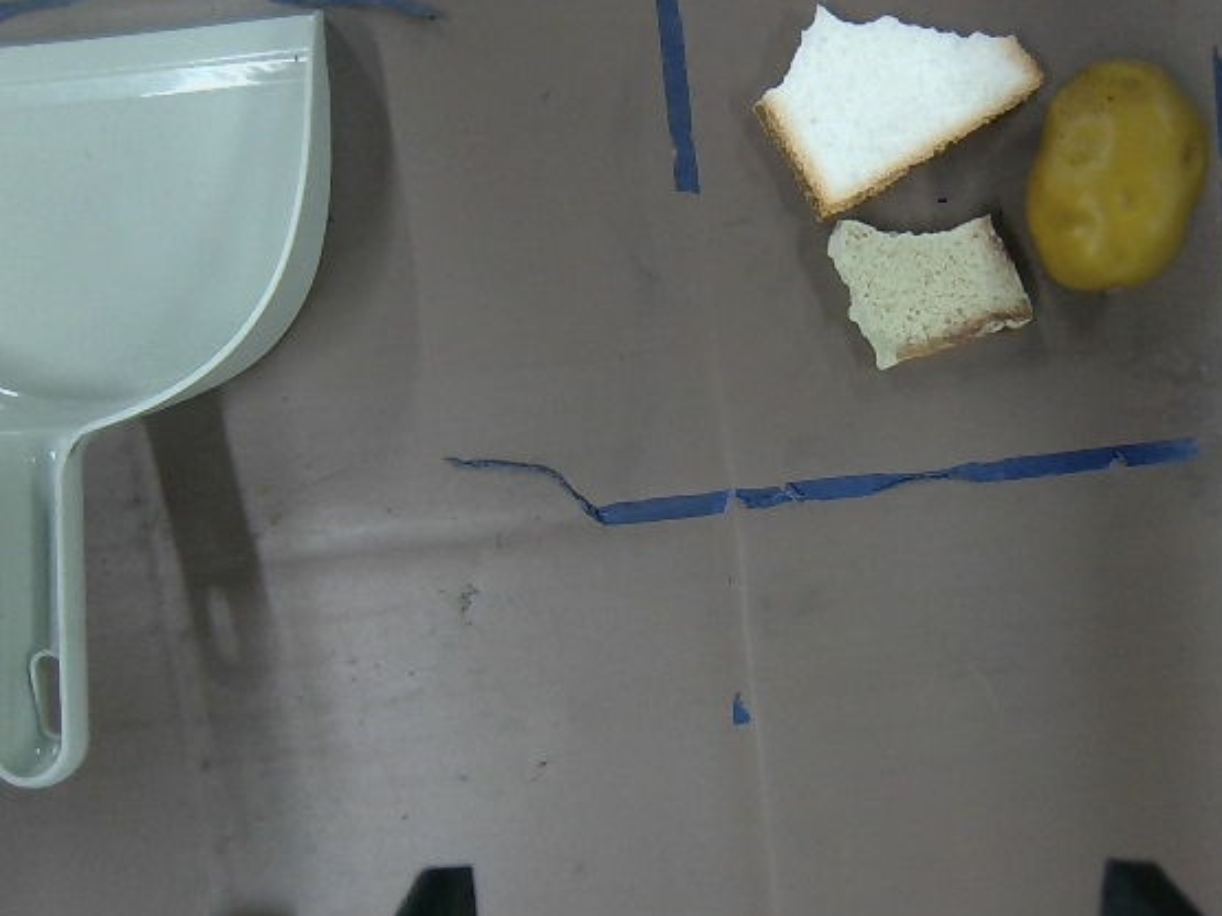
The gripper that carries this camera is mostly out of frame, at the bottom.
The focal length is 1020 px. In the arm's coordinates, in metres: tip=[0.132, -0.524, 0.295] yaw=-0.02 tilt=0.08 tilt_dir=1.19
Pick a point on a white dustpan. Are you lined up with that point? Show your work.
White dustpan: at (164, 157)
Where the gripper would land: (719, 624)
Error right in the image: about -0.232 m
Error up in the image: about 0.206 m
Image right, in the arm's axes = (cos(yaw), sin(yaw)) = (cos(-0.02), sin(-0.02)) = (1.000, -0.020)
Image up, in the arm's axes = (-sin(yaw), cos(yaw)) = (0.020, 1.000)
Move = error right * image right + error up * image up = -0.232 * (1.000, -0.020) + 0.206 * (0.020, 1.000) = (-0.228, 0.211) m
Goal = tip + move = (0.132, -0.524) + (-0.228, 0.211) = (-0.096, -0.313) m
Length of the move = sqrt((-0.228)^2 + 0.211^2) = 0.311 m
Lined up (within 0.02 m)? 0.311 >= 0.02, so no
